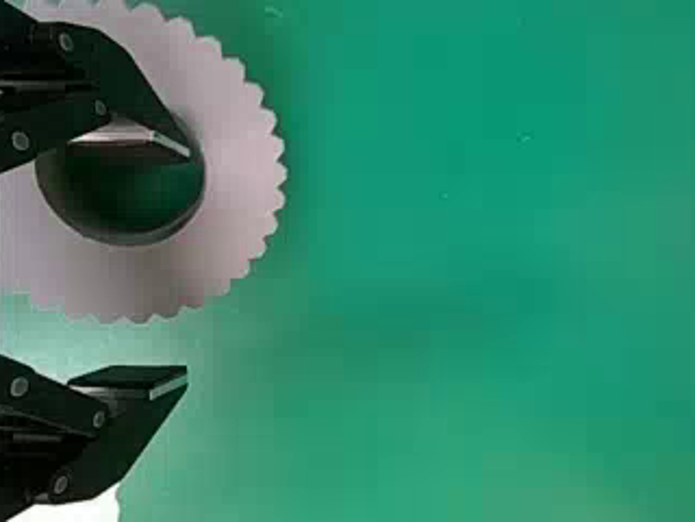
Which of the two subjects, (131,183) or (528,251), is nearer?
(131,183)

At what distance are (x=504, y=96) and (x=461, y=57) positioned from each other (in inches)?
1.36

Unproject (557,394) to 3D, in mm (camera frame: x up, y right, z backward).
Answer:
(-95, 149, -319)

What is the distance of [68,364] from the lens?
21.8 centimetres

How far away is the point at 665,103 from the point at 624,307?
0.144 meters

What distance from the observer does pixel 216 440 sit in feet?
0.803

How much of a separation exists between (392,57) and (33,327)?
8.09 inches

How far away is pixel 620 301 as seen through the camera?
0.322m

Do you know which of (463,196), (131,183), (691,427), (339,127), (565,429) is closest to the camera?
(131,183)

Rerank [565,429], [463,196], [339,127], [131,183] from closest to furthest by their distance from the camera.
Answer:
[131,183]
[339,127]
[463,196]
[565,429]

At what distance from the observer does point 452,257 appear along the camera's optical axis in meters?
0.268

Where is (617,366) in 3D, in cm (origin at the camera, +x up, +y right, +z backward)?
(-8.0, 20.4, -33.5)

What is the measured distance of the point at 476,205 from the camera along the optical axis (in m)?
0.266

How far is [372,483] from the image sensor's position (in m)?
0.281

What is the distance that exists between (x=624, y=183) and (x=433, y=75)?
0.160 m

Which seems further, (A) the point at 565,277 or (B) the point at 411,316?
(A) the point at 565,277

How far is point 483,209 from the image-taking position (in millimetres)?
268

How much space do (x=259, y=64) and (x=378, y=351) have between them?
0.521 feet

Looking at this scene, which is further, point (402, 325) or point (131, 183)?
point (402, 325)

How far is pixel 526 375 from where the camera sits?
0.305 metres

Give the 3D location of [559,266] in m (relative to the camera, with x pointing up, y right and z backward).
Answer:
(-0.004, 0.139, -0.296)

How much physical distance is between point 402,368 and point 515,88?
173mm

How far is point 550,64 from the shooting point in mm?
263
